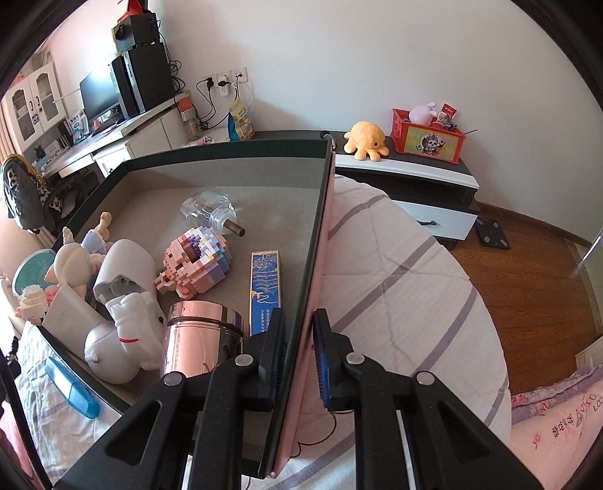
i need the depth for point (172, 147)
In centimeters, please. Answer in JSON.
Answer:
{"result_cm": 98.8}
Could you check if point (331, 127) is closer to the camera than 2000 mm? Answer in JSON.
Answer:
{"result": true}
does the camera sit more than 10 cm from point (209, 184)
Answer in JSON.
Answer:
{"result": true}
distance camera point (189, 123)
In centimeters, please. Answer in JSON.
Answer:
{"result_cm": 102.1}
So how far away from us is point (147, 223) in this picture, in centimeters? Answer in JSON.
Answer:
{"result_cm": 22.2}
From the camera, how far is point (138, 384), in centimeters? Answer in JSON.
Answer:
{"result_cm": 11.6}
